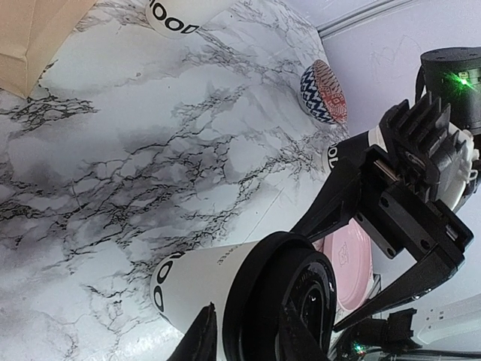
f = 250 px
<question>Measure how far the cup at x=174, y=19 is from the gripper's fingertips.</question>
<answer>251 mm</answer>
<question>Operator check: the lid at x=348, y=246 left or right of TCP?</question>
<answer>Right</answer>
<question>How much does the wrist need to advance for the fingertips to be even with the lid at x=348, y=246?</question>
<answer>299 mm</answer>
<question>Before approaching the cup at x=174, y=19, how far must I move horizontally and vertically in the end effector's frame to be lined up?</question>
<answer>Left 70 mm, up 149 mm</answer>
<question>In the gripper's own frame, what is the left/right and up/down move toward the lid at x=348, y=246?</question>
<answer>Right 195 mm, down 206 mm</answer>
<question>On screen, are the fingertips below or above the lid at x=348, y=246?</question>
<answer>Below</answer>
